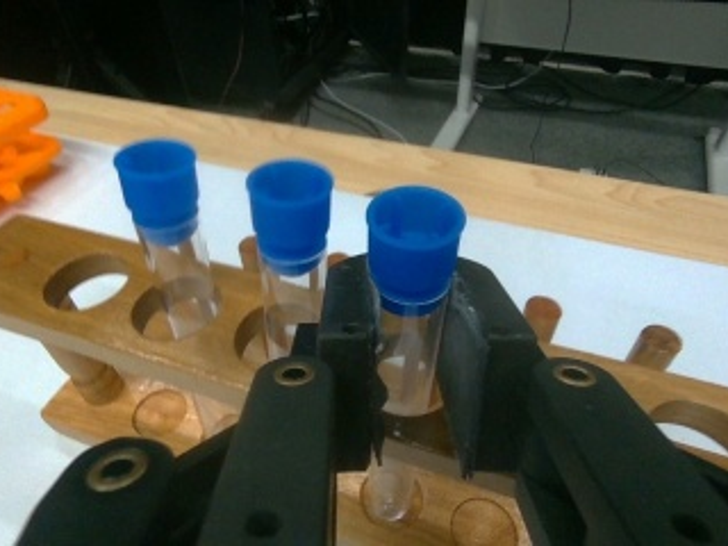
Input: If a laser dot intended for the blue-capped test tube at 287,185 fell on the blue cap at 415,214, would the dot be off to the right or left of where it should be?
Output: right
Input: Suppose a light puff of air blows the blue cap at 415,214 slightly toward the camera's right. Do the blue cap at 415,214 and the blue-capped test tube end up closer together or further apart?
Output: further apart
